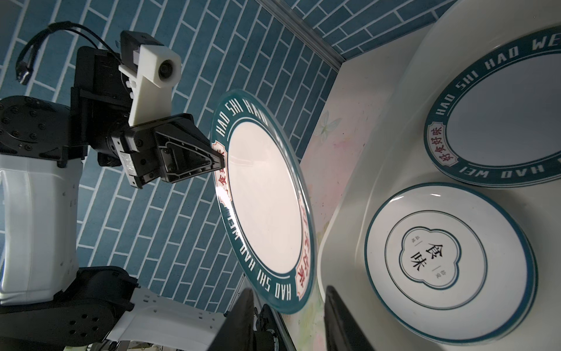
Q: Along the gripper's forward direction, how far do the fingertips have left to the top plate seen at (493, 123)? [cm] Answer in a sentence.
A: The gripper's remaining advance to be level with the top plate seen at (493, 123) is 19.2 cm.
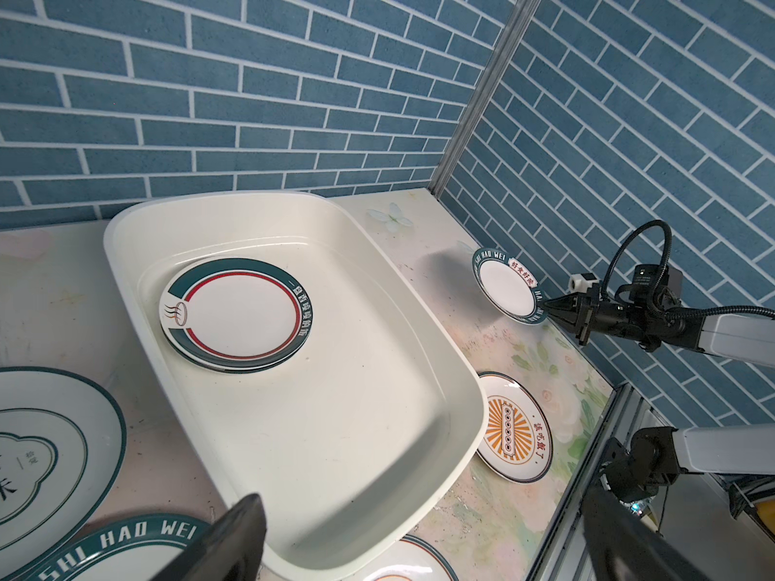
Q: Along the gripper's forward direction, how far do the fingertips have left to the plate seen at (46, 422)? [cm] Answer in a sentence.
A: The gripper's remaining advance to be level with the plate seen at (46, 422) is 17.9 cm.
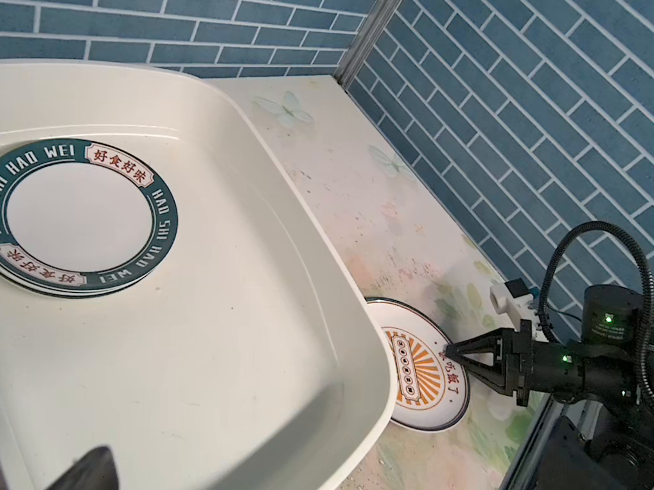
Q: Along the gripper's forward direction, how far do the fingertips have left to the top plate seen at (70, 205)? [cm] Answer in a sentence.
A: The gripper's remaining advance to be level with the top plate seen at (70, 205) is 34.2 cm.
